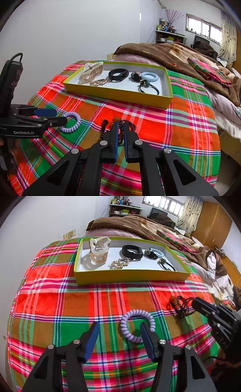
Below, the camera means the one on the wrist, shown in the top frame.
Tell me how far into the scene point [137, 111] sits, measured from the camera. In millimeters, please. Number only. 183
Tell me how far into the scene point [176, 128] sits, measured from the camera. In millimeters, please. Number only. 143
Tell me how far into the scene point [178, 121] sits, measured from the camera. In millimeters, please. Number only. 154
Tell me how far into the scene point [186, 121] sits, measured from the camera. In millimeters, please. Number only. 151
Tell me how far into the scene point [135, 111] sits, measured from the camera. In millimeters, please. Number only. 183
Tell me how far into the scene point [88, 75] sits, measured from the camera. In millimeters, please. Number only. 255
